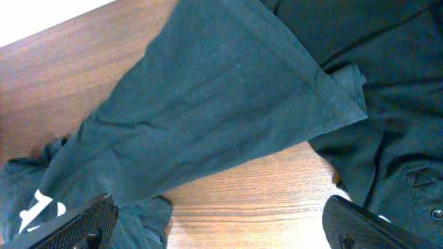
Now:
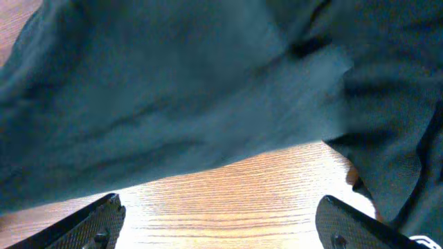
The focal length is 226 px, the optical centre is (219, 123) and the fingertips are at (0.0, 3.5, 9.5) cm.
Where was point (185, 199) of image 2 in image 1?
[220, 193]
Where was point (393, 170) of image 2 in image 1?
[359, 172]
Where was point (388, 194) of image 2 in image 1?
[357, 188]
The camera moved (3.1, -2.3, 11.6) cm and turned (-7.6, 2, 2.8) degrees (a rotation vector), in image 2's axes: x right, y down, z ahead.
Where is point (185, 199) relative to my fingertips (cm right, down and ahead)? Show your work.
In image 1: (220, 193)
Lens distortion: small
Corrected for the turn = (220, 193) rotated by (7.6, -2, -2.8) degrees = (215, 161)
Parallax in y = 161 - 199 = -38 px
Pixels from centre = 161 - 123 = 38 px
Depth = (focal length · move down - pixels from centre · move ahead) / parallax = (226 · (-2.3) - 38 · 11.6) / (-38) = (-519.8 - 440.8) / (-38) = -960.6 / (-38) = 25.3 cm
Right of the camera = (x - centre x) · depth / focal length = (185 - 219) · 25.3 / 226 = -3.8 cm
Down from the camera = (y - centre y) · depth / focal length = (199 - 123) · 25.3 / 226 = 8.5 cm
Offset = (right, down, depth) - fingertips = (-3.8, 8.5, 25.3) - (0.0, 3.5, 9.5) = (-3.8, 5.0, 15.8) cm
Between the fingers? no
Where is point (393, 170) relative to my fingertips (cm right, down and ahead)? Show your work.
In image 1: (359, 172)
Lens distortion: small
Corrected for the turn = (359, 172) rotated by (7.6, -2, -2.8) degrees = (347, 134)
Parallax in x = 347 - 393 = -46 px
Pixels from centre = 347 - 219 = 128 px
Depth = (focal length · move right - pixels from centre · move ahead) / parallax = (226 · 3.1 - 128 · 11.6) / (-46) = (700.6 - 1484.8) / (-46) = -784.2 / (-46) = 17.0 cm
Right of the camera ≈ 13.3 cm
Down from the camera ≈ 3.5 cm
Offset = (right, down, depth) - fingertips = (13.3, 3.5, 17.0) - (0.0, 3.5, 9.5) = (13.3, 0.0, 7.5) cm
Between the fingers? no
